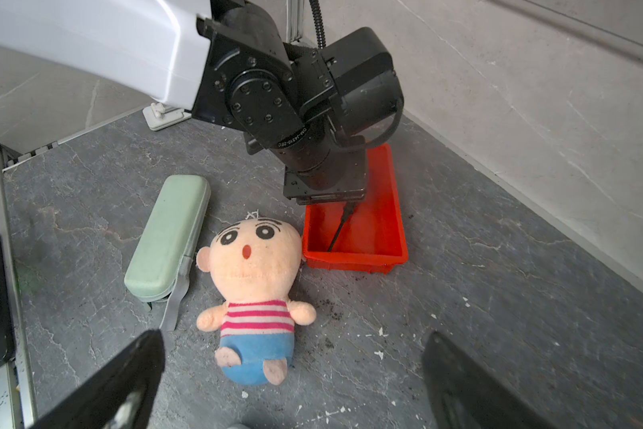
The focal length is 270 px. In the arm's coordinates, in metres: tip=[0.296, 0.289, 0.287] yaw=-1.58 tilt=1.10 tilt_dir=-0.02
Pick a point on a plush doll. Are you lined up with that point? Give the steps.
Plush doll: at (252, 257)
Where the gripper would land if lowered straight down: (285, 379)
Gap right in the image: about -0.040 m
Gap up in the image: about 0.107 m
Image right, in the arm's axes = (cos(yaw), sin(yaw)) = (cos(-1.58), sin(-1.58)) = (-0.009, -1.000)
Image up, in the arm's axes = (-sin(yaw), cos(yaw)) = (1.000, -0.009)
Move = gap right * image right + gap up * image up = -0.040 * (-0.009, -1.000) + 0.107 * (1.000, -0.009) = (0.107, 0.039) m
Goal = tip + move = (0.296, 0.289) + (0.107, 0.039) = (0.403, 0.328) m
Length of the move = sqrt(0.107^2 + 0.039^2) = 0.114 m
Lined up (within 0.02 m)? 0.114 >= 0.02, so no
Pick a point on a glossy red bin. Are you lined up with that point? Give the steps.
Glossy red bin: at (364, 237)
Where the gripper would land if lowered straight down: (285, 379)
Gap right in the image: about 0.119 m
Gap up in the image: about 0.170 m
Image right, in the arm's axes = (cos(yaw), sin(yaw)) = (cos(-1.58), sin(-1.58)) = (-0.009, -1.000)
Image up, in the arm's axes = (-sin(yaw), cos(yaw)) = (1.000, -0.009)
Move = gap right * image right + gap up * image up = 0.119 * (-0.009, -1.000) + 0.170 * (1.000, -0.009) = (0.169, -0.121) m
Goal = tip + move = (0.296, 0.289) + (0.169, -0.121) = (0.465, 0.168) m
Length of the move = sqrt(0.169^2 + (-0.121)^2) = 0.208 m
Lined up (within 0.02 m)? 0.208 >= 0.02, so no
